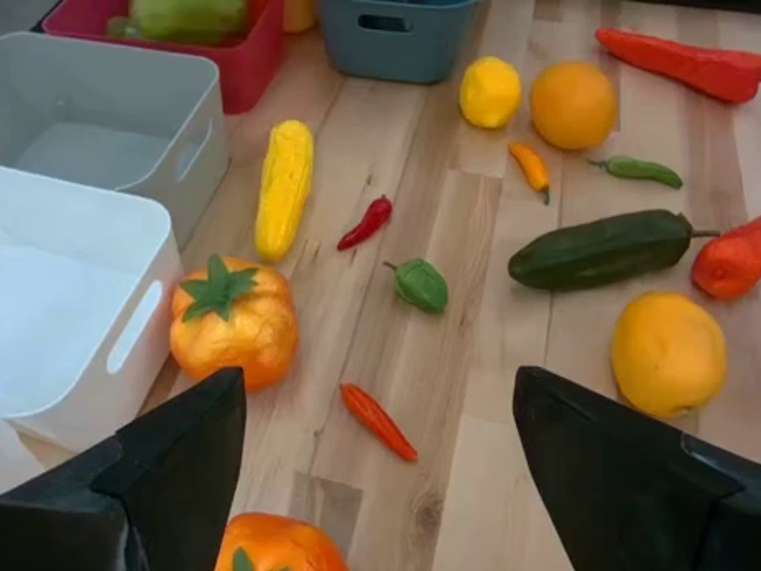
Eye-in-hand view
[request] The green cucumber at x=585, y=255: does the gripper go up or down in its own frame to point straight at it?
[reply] down
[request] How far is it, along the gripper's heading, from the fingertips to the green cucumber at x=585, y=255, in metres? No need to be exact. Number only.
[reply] 0.24
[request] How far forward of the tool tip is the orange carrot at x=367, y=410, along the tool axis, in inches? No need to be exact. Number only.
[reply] 7
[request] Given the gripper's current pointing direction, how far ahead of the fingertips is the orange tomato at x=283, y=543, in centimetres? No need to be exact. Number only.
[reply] 8
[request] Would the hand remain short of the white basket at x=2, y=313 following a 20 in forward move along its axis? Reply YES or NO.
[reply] NO.
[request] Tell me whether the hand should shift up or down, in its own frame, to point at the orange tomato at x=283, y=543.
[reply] down
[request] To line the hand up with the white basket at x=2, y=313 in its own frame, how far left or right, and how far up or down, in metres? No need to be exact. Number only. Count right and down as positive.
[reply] (-0.24, 0.08)
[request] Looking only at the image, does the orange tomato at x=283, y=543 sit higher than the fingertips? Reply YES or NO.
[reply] NO.
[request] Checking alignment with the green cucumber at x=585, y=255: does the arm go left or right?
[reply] right
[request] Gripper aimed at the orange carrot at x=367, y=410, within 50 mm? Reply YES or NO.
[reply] NO.
